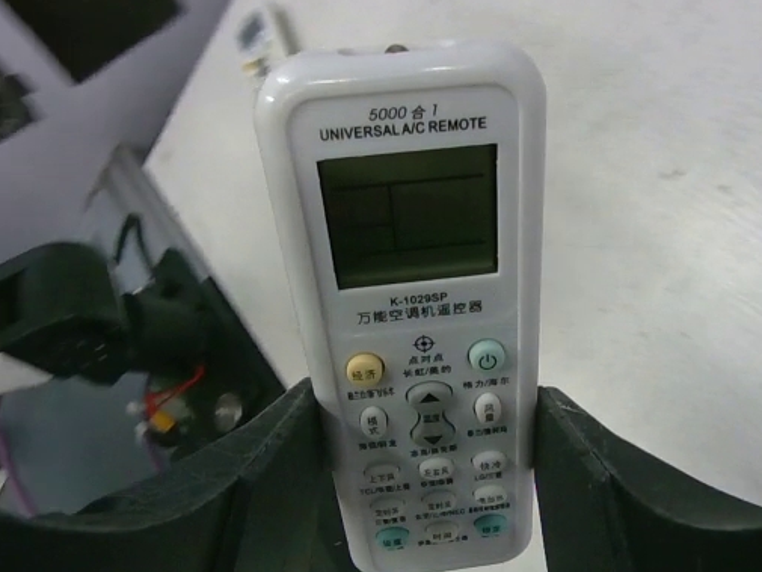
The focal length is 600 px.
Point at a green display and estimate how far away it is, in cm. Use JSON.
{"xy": [409, 216], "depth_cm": 10.7}
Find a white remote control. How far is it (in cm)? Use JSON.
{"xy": [403, 156], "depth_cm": 10.1}
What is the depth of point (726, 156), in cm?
28.2
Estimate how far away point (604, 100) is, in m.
0.32
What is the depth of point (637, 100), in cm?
31.2
